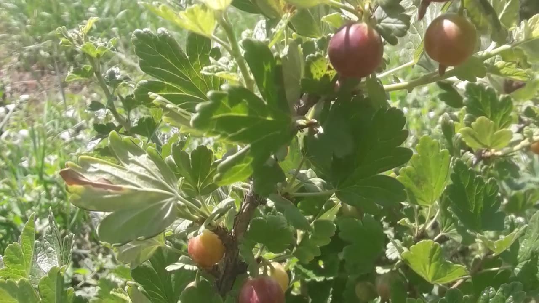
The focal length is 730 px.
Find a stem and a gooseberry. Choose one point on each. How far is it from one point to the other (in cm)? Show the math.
Stem: at (447, 74), depth ≈ 25.0 cm
Gooseberry: at (450, 40), depth ≈ 22.9 cm
Difference across the image ≈ 0.9 cm
Depth difference = 25.0 - 22.9 = 2.1 cm
Total distance = √(difference across the image² + depth difference²) = √(0.9² + 2.1²) = 2.3 cm
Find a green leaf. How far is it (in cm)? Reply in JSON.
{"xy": [249, 117], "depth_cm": 22.6}
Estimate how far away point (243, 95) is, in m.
0.224
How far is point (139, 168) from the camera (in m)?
0.241
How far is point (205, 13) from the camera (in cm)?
22.2
